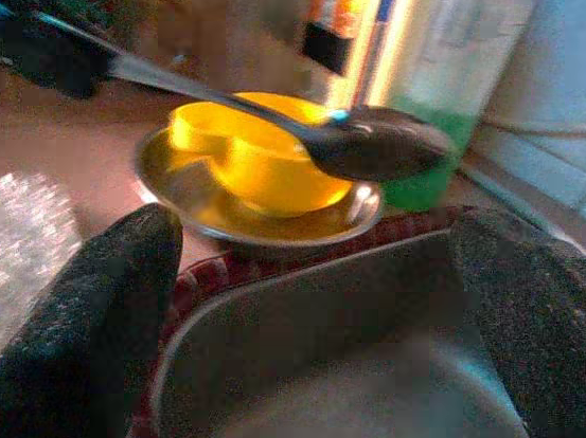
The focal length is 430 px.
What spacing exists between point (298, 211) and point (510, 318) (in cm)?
20.5

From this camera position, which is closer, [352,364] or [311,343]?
[311,343]

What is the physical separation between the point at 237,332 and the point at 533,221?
0.262 meters

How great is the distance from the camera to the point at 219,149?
0.842 ft

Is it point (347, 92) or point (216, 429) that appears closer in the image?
point (216, 429)

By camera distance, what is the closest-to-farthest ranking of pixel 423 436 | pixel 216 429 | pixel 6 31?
pixel 6 31 → pixel 216 429 → pixel 423 436

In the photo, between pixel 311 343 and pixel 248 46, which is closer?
pixel 311 343

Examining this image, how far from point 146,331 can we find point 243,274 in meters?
0.180

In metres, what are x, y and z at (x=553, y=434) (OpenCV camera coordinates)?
(0.041, 0.034, 0.068)

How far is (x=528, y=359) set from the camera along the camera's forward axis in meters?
0.073

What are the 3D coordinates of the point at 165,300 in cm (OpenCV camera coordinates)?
(-2.6, 1.7, 8.8)

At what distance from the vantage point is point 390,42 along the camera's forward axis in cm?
31.5

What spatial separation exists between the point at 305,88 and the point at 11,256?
0.302 meters

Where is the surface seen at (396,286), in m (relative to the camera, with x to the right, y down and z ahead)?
(0.085, 0.056, 0.355)

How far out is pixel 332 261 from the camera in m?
0.293

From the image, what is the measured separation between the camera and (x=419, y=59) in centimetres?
29.0

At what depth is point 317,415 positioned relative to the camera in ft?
1.165

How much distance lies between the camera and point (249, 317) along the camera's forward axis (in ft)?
0.891

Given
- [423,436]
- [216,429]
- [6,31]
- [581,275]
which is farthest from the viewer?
[423,436]

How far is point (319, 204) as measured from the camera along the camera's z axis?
27.8 cm

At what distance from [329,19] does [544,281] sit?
35.0 cm

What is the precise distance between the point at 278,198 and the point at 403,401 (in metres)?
0.235

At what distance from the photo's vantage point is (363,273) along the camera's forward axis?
1.049 ft
